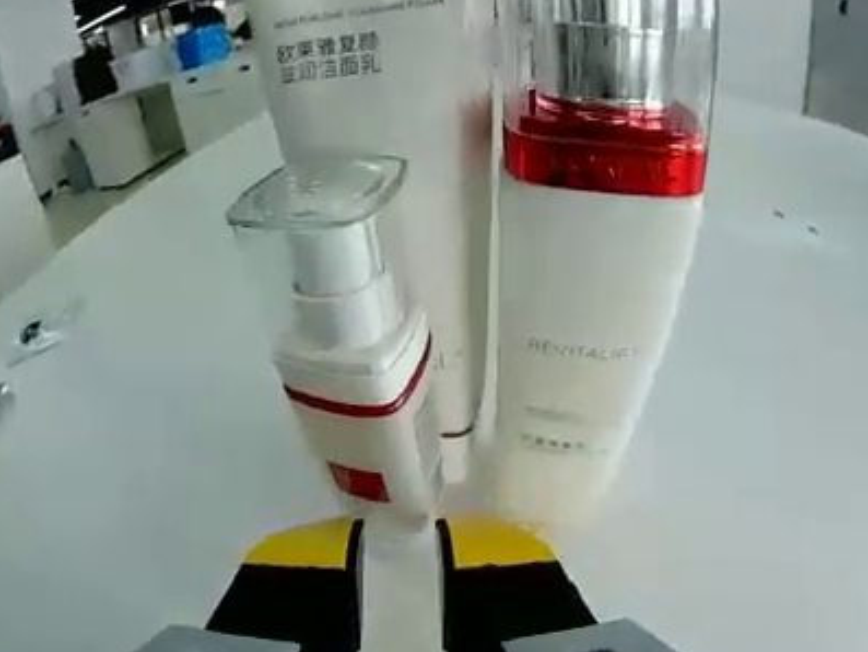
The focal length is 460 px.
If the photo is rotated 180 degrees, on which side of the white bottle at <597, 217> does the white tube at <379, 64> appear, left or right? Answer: Right.
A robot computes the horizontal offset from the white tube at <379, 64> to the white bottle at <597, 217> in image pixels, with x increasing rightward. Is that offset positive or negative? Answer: Positive.
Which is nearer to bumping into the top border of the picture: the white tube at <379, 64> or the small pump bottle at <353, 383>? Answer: The white tube.
